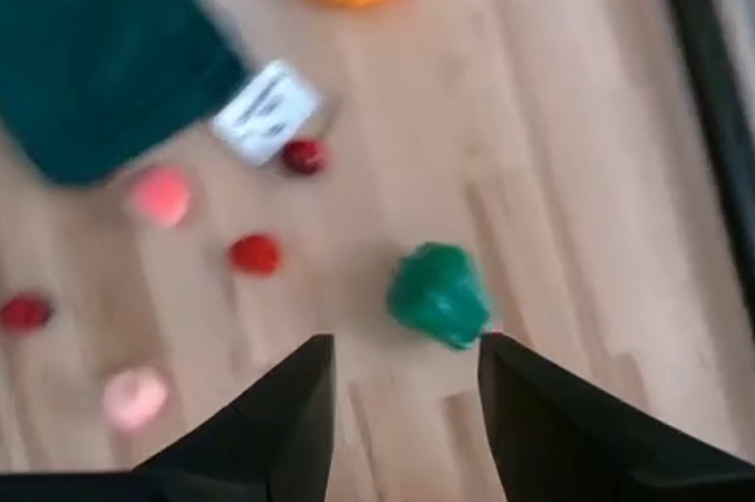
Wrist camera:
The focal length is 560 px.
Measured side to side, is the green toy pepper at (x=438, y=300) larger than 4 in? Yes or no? no
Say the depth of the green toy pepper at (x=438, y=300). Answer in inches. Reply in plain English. I'd estimate 10.4 in.
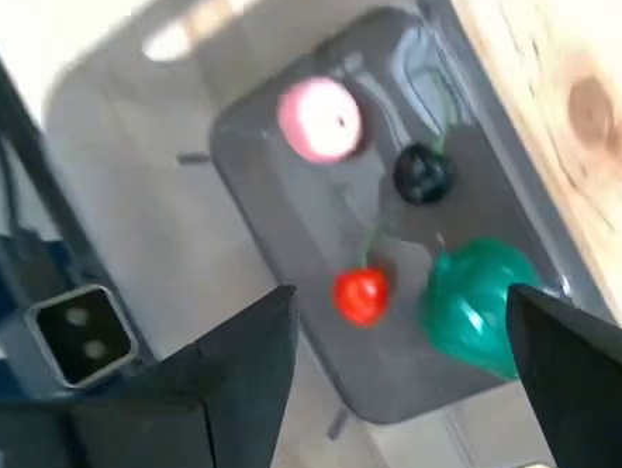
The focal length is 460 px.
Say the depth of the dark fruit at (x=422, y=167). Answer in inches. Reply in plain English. I'd estimate 7.1 in.
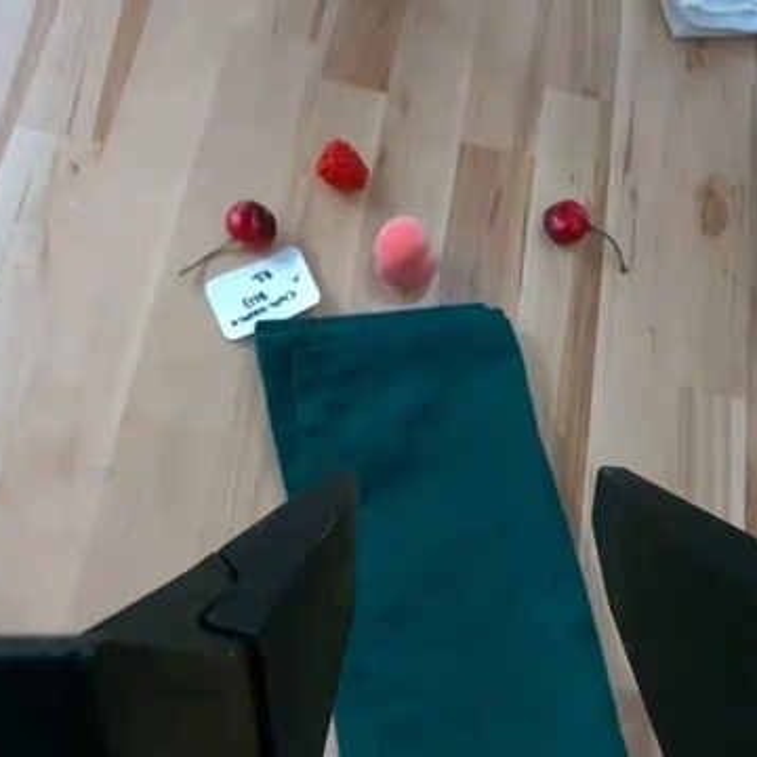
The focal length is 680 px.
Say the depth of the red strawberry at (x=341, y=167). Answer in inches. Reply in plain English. I'd estimate 13.5 in.
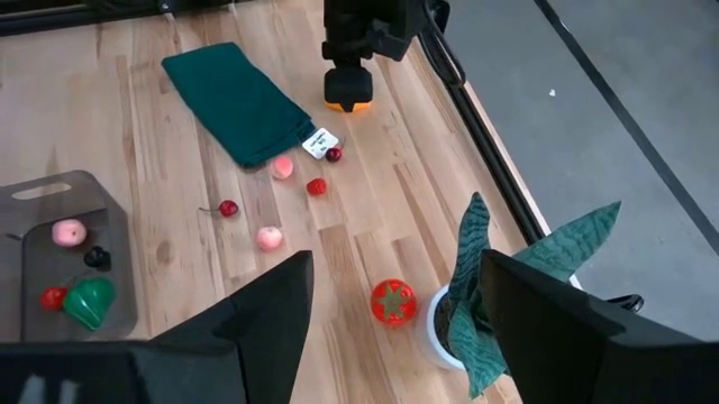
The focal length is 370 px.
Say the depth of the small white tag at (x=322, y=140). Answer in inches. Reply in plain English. I'd estimate 21.7 in.
